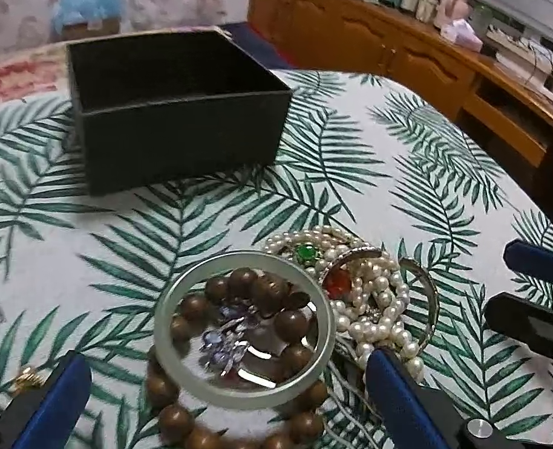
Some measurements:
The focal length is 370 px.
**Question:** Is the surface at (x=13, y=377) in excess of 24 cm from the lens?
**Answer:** no

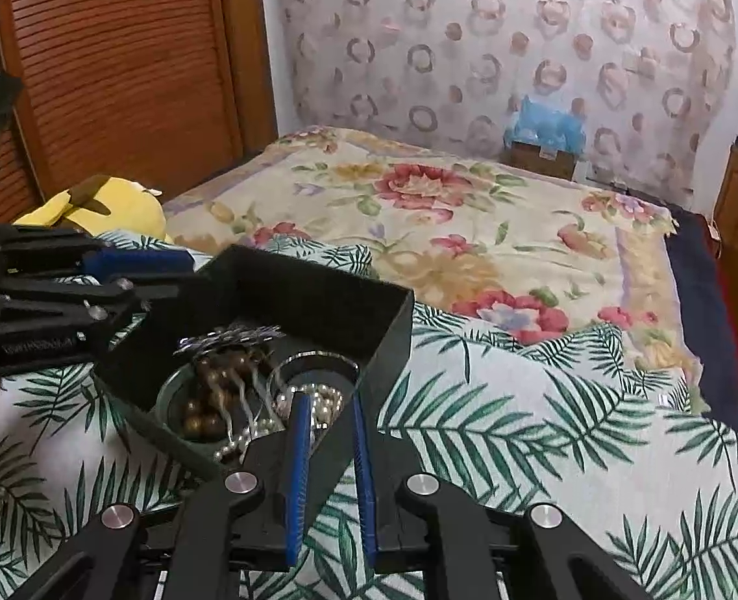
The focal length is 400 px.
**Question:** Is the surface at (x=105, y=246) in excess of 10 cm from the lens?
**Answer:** yes

